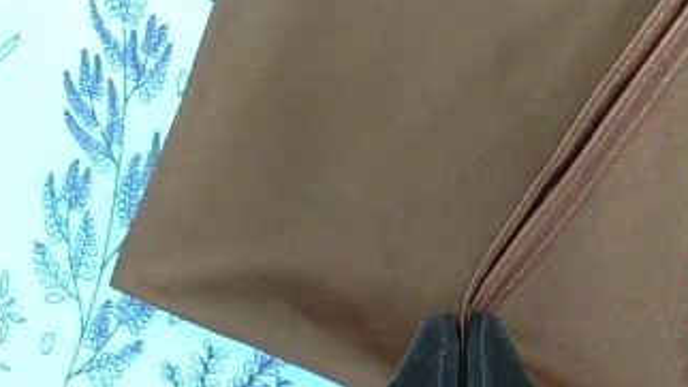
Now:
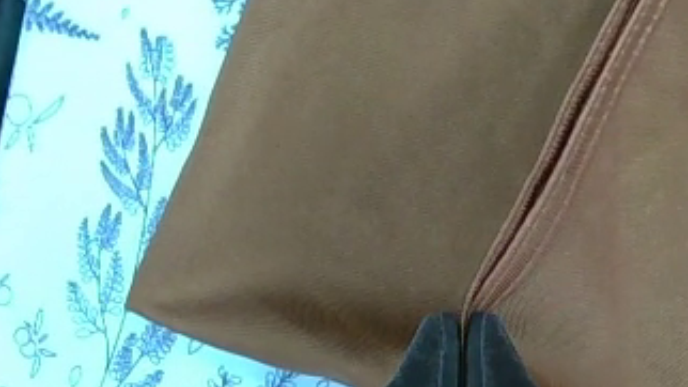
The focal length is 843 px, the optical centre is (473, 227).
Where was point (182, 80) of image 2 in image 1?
[155, 21]
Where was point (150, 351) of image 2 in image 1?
[128, 320]
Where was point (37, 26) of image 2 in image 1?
out of view
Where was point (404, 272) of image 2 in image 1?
[408, 249]
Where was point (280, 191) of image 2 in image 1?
[269, 156]
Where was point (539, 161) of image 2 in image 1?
[564, 133]
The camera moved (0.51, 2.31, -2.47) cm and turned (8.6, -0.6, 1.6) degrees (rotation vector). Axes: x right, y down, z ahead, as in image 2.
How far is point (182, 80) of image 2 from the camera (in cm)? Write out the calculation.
Match in image 1: (155, 21)
Lens distortion: small
With the camera's turn undone = (155, 21) rotated by (-8.6, 0.6, -1.6) degrees = (169, 160)
Shift in y = 160 - 80 = 80 px
Pixels from centre = 160 - 227 = -67 px
Depth = (focal length × move down - pixels from centre × move ahead) / shift = (843 × 2.31 - (-67) × (-2.47)) / 80 = (1947.33 - 165.49) / 80 = 1781.84 / 80 = 22.3 cm
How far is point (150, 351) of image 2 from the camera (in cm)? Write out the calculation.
Match in image 1: (128, 320)
Lens distortion: small
With the camera's turn undone = (128, 320) rotated by (-8.6, 0.6, -1.6) degrees = (133, 460)
Shift in y = 460 - 351 = 109 px
Pixels from centre = 460 - 227 = 233 px
Depth = (focal length × move down - pixels from centre × move ahead) / shift = (843 × 2.31 - 233 × (-2.47)) / 109 = (1947.33 - (-575.51)) / 109 = 2522.84 / 109 = 23.1 cm
